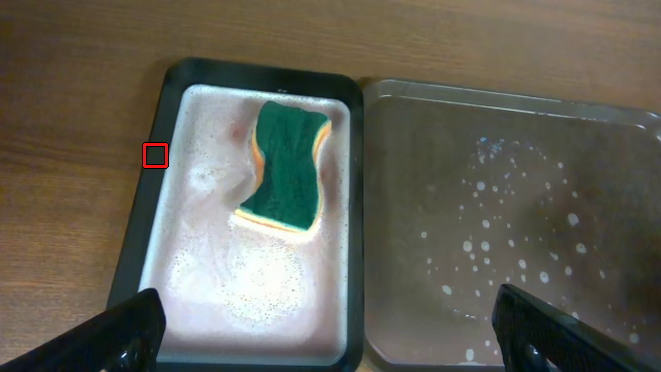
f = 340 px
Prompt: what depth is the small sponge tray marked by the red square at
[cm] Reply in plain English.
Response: 30.8 cm from the camera.

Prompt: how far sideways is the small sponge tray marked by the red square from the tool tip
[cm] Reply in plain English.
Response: 16.3 cm left, more or less.

